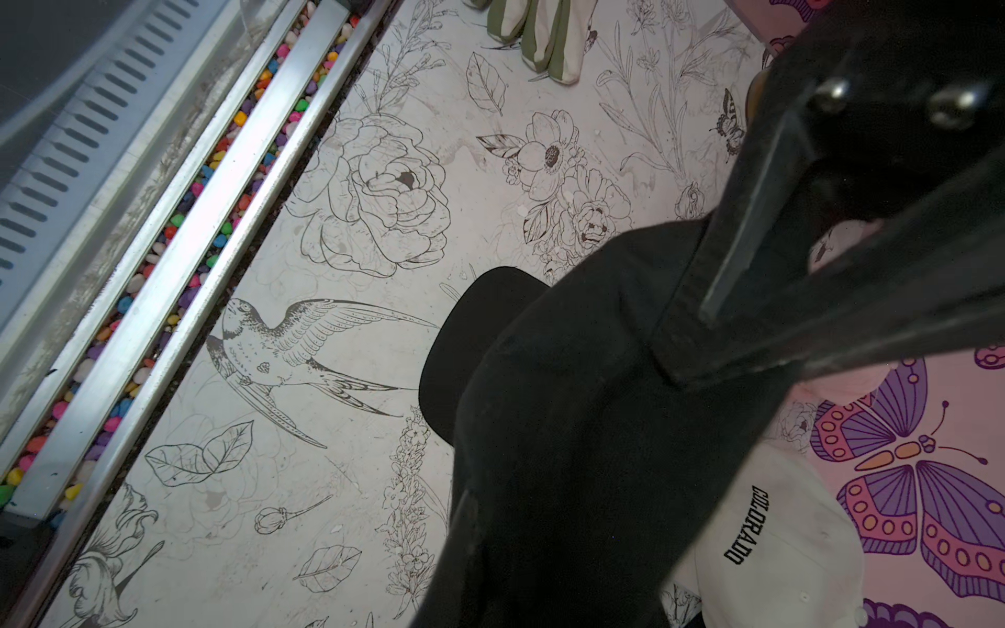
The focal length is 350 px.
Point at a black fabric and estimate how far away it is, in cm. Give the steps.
Location: (504, 291)
Opposite edges: (426, 419), (517, 269)
Size in pixels = sqrt((517 - 426)^2 + (419 - 269)^2) = 175 px
Real size ≈ 15.5 cm
Depth = focal length * real size / size in pixels = 350 * 15.5 / 175 = 31.0 cm
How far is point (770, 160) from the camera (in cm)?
7.9
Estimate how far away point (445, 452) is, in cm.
32.2
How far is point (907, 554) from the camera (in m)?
0.410
